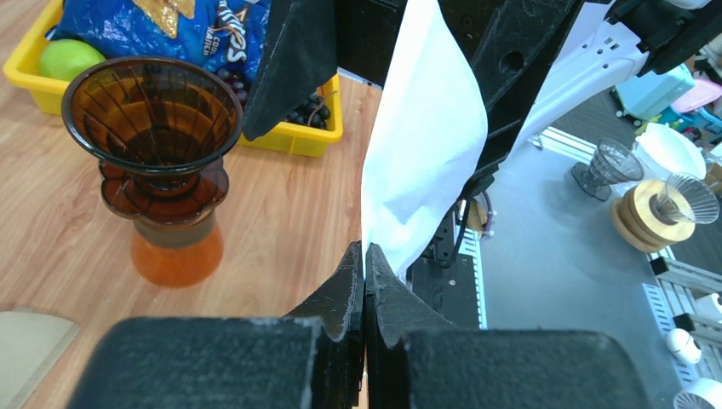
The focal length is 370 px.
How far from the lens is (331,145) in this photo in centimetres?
57.2

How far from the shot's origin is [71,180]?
0.402m

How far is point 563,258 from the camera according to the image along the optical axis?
61.0cm

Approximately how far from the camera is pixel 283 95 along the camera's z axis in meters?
0.197

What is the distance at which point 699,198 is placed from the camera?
2.126 ft

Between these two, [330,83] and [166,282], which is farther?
[330,83]

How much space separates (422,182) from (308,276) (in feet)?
1.078

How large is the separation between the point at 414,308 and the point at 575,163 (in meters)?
0.825

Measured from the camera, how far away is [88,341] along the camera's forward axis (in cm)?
32.9

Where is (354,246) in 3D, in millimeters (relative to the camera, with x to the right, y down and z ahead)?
(-5, 14, 136)

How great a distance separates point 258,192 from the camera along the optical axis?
478 mm

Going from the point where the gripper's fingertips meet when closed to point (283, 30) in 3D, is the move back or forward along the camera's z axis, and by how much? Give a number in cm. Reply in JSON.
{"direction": "forward", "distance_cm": 2.6}

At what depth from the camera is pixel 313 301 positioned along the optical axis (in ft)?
0.288

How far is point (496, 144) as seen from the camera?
183mm

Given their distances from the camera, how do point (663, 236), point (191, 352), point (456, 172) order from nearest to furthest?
1. point (191, 352)
2. point (456, 172)
3. point (663, 236)

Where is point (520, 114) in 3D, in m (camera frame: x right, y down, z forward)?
(0.072, -0.044, 0.173)

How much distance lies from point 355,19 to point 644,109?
3816 mm

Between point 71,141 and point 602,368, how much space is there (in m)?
0.547

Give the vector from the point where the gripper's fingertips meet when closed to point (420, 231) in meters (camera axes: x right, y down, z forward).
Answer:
(0.023, -0.008, 0.002)

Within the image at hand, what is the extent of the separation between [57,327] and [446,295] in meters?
0.412

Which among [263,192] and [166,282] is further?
[263,192]

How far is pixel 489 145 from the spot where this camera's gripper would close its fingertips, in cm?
8.5

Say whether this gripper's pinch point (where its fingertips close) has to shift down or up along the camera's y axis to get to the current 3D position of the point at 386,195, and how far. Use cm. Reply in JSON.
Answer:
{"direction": "up", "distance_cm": 2.2}

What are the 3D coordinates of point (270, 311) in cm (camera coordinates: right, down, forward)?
(-10.6, 11.3, 40.0)

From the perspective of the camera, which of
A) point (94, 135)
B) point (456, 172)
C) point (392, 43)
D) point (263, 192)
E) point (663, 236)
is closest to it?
point (456, 172)

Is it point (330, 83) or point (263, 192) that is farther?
point (330, 83)

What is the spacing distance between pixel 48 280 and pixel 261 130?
30.5 centimetres
